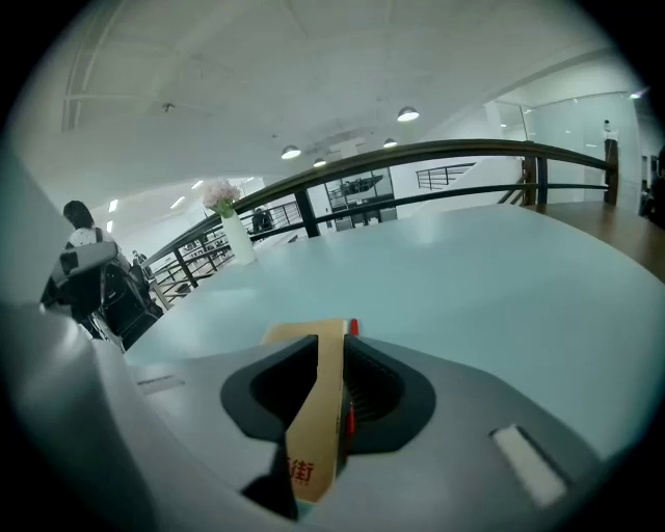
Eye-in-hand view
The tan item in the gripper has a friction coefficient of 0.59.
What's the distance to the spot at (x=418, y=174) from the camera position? about 604 centimetres
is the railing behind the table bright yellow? No, the railing is dark brown and black.
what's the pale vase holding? pinkish flowers
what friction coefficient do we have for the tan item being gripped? 0.59
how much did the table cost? can't tell from a photo
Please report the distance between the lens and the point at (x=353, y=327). about 18 centimetres
